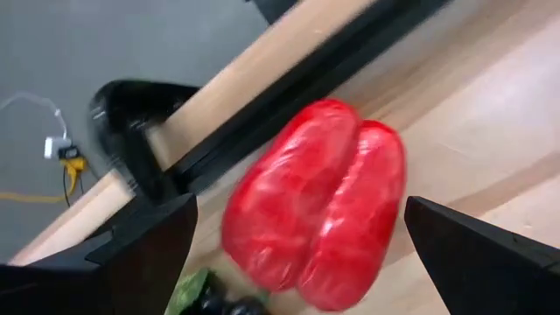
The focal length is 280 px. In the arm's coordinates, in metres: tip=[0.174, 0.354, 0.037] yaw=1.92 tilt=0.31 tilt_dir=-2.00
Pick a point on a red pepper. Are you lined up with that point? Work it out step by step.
Red pepper: at (310, 217)
Spot straight below the gripper: (308, 208)
Error right in the picture ≈ 0.001 m
Error up in the picture ≈ -0.004 m
Picture right, in the arm's axes = (cos(yaw), sin(yaw)) = (cos(1.92), sin(1.92)) = (-0.342, 0.940)
Picture up, in the arm's axes = (-sin(yaw), cos(yaw)) = (-0.940, -0.342)
Move = error right × picture right + error up × picture up = 0.001 × (-0.342, 0.940) + (-0.004) × (-0.940, -0.342) = (0.003, 0.002) m
Target = tip + move = (0.174, 0.354) + (0.003, 0.002) = (0.177, 0.356) m
Distance to move = √(0.003² + 0.002²) = 0.004 m
Lined up (within 0.02 m)? 0.004 < 0.02, so yes
